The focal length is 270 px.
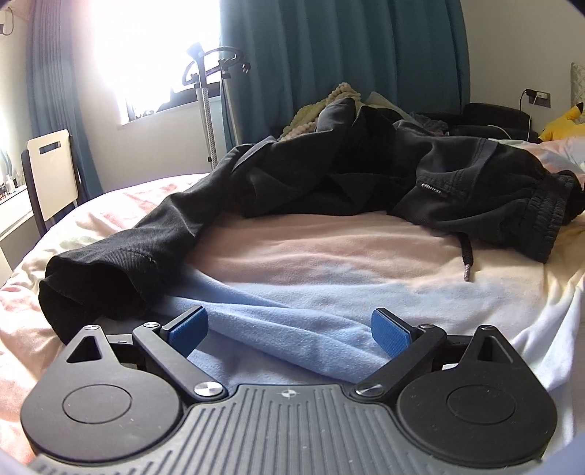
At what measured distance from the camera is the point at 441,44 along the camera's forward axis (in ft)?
4.150

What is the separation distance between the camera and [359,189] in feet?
1.058

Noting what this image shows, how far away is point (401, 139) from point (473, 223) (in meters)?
0.154

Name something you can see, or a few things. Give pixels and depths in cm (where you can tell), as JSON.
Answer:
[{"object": "yellow plush toy", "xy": [563, 125]}, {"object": "ribbed elastic waistband", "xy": [545, 219]}, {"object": "white chair", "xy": [51, 172]}, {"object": "bed", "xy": [329, 256], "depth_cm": 25.8}, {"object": "bright window", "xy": [146, 48]}, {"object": "pale knitted blanket", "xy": [314, 110]}]

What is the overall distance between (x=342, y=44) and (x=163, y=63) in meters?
1.108

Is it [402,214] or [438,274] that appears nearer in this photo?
[438,274]

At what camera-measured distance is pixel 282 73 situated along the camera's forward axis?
4.327ft

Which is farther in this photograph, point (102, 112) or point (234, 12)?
point (102, 112)

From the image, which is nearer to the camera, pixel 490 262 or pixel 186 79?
pixel 490 262

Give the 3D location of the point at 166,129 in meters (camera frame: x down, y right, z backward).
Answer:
(-0.703, -0.741, -1.441)

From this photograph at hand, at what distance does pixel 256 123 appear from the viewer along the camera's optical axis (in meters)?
1.430

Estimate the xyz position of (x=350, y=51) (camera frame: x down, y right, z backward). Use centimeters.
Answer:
(-113.1, 36.0, -128.2)

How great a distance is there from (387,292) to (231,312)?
4.71 inches

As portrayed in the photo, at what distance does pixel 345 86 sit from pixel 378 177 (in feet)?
3.827

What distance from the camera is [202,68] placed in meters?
1.030

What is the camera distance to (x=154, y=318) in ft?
0.671

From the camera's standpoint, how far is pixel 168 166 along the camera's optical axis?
1540 millimetres

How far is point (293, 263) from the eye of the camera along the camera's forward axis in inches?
10.06
